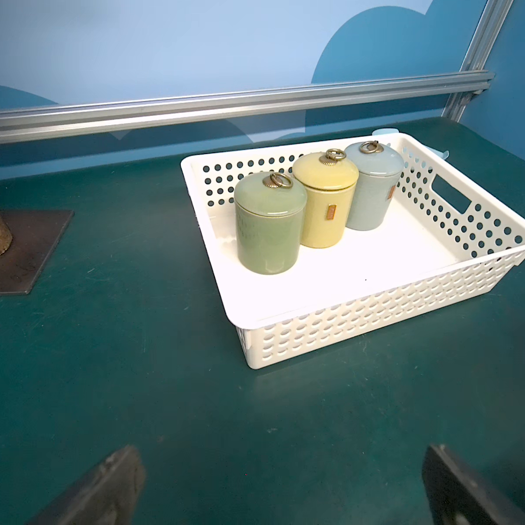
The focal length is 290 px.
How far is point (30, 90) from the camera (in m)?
0.415
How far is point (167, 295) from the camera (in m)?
0.319
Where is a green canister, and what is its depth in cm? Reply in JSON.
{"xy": [270, 199], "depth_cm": 29.7}
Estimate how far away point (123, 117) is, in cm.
44.3
